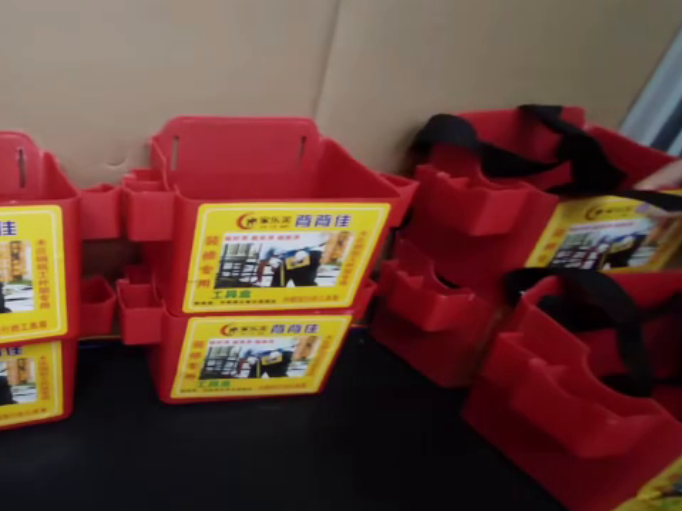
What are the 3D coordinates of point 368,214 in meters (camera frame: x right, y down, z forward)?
(0.016, -0.034, 0.326)

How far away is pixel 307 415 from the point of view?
15.78 inches

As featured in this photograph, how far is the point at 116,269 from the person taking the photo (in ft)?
1.171

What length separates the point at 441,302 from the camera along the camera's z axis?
0.426m

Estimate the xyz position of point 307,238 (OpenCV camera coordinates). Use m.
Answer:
(-0.019, -0.014, 0.314)

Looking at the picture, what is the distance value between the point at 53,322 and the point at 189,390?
154mm

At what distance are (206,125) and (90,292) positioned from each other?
0.195 m

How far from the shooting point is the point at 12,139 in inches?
10.15

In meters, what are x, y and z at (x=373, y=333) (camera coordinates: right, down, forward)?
(0.027, 0.103, 0.525)

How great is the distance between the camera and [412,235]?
0.475 m

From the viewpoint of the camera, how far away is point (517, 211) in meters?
0.385

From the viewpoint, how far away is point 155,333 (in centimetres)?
31.5

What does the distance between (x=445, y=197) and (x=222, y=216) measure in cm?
18.6

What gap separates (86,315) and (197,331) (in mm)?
88

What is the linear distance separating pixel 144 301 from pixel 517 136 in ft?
1.181

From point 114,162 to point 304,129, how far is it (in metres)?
0.157

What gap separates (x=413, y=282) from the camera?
45.4 cm

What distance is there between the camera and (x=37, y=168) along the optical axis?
0.910 feet
